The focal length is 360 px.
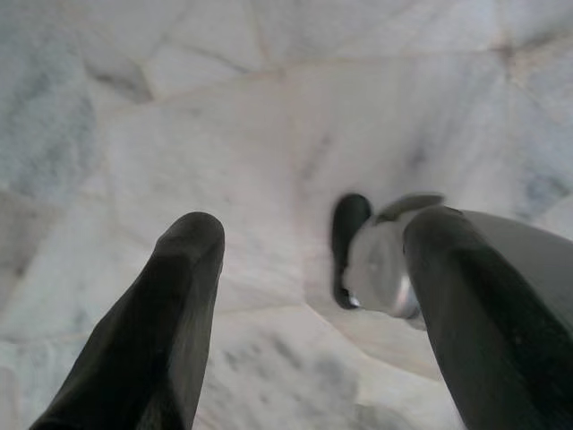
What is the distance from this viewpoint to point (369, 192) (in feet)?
1.977

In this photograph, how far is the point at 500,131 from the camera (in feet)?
1.930

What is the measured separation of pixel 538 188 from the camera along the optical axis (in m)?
0.597

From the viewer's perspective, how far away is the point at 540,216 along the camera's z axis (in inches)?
23.71

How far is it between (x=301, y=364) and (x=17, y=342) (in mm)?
533

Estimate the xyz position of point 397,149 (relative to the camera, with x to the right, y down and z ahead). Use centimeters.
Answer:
(18.1, -11.2, 59.3)

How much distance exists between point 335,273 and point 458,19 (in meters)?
0.452

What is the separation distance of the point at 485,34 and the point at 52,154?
743 mm

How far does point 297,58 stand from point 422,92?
208 mm

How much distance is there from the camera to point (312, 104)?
0.588m

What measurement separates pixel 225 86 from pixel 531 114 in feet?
1.643

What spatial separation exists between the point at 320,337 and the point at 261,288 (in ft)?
0.437

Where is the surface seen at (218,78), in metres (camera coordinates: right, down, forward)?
(-0.112, -0.226, 0.585)

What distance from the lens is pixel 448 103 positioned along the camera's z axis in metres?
0.584

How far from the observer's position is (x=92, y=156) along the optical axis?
618 mm

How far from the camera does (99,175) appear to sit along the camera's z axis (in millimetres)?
622

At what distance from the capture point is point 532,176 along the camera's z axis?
23.43 inches

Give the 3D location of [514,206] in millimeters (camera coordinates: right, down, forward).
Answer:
(379, -19, 602)
